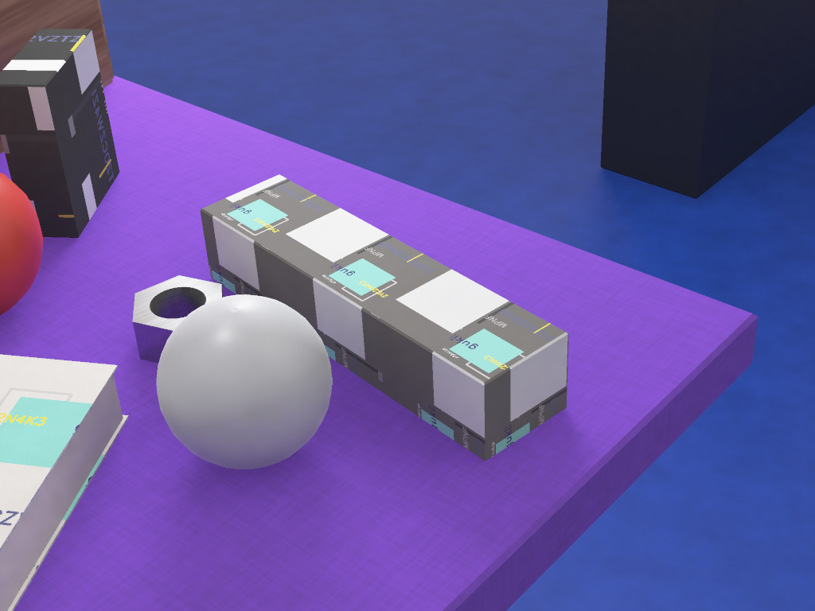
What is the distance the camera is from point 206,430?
18.25 inches

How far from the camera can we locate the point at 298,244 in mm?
562

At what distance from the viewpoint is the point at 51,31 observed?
658 mm

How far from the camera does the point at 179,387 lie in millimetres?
465

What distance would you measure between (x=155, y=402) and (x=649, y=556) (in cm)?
99.9

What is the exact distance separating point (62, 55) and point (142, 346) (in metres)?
0.169

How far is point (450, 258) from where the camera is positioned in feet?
2.031

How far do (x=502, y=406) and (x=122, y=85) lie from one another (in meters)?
0.420

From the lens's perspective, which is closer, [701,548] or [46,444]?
[46,444]

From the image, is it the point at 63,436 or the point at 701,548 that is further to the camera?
the point at 701,548

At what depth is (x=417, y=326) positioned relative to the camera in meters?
0.506

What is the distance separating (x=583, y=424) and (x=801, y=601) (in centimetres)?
96.2

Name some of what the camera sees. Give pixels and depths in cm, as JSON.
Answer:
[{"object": "ball", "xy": [244, 382], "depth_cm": 45.8}]

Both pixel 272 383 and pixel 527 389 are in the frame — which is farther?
pixel 527 389

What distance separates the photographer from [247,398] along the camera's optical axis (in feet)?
1.503

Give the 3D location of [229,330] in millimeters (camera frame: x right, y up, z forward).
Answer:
(-64, -9, 464)

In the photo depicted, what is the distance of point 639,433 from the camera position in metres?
0.511

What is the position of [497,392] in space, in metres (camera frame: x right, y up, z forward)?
(0.034, -0.033, 0.482)
